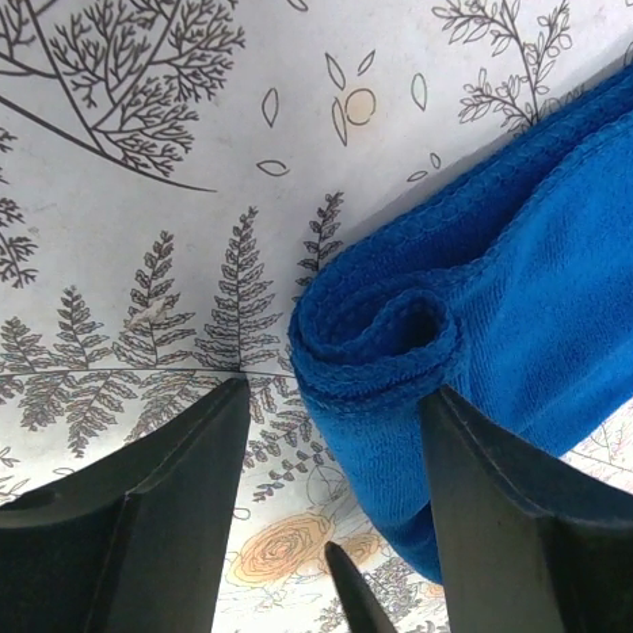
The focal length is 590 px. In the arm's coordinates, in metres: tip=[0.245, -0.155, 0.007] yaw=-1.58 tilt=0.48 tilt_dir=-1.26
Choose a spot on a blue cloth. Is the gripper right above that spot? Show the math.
Blue cloth: pixel (603, 246)
Where the gripper would land: (331, 389)
Error right in the picture ≈ 0.086 m
Error up in the picture ≈ 0.019 m
Picture right, in the arm's axes = (cos(yaw), sin(yaw)) = (cos(-1.58), sin(-1.58)) = (-0.009, -1.000)
Picture up, in the arm's axes = (-sin(yaw), cos(yaw)) = (1.000, -0.009)
Move = error right × picture right + error up × picture up = 0.086 × (-0.009, -1.000) + 0.019 × (1.000, -0.009) = (0.018, -0.086) m
Goal = tip + move = (0.245, -0.155) + (0.018, -0.086) = (0.263, -0.241) m
Length of the move = √(0.018² + (-0.086)²) = 0.088 m
Lined up (within 0.02 m)? 0.088 ≥ 0.02, so no
